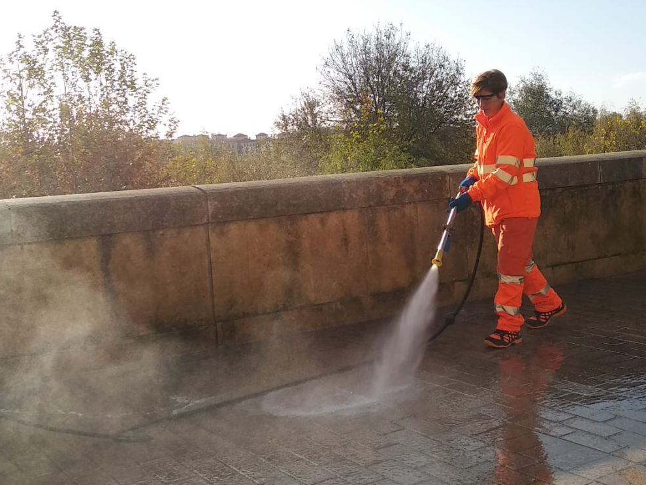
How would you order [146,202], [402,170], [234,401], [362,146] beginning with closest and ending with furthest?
[234,401] < [146,202] < [402,170] < [362,146]

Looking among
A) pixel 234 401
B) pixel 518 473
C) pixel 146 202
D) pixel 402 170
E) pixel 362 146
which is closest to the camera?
pixel 518 473

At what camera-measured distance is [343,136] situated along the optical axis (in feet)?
60.2

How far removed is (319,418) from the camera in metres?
3.85

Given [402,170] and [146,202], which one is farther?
[402,170]

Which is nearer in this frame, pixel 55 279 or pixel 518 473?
pixel 518 473

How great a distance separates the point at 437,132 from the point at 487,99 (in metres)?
25.8

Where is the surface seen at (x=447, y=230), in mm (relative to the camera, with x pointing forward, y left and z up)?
(5061, -832, 81)

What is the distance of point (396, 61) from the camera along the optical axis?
31.5 m

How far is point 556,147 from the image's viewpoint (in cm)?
2456

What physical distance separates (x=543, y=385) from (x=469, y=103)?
91.5ft

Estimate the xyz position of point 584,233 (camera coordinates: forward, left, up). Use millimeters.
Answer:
(7089, -2451, 83)

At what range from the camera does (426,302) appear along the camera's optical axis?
6198mm

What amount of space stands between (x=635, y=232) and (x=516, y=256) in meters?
3.00

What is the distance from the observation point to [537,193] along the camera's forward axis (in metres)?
4.97

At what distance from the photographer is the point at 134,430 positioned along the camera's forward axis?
12.4 ft

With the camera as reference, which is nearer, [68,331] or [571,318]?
[68,331]

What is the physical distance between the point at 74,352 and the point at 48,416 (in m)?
0.81

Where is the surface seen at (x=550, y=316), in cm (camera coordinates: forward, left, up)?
(549, -166, -54)

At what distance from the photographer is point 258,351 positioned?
5192 millimetres

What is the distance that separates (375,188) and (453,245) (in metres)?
0.95

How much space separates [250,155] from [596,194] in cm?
1046

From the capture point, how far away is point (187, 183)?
11.5m
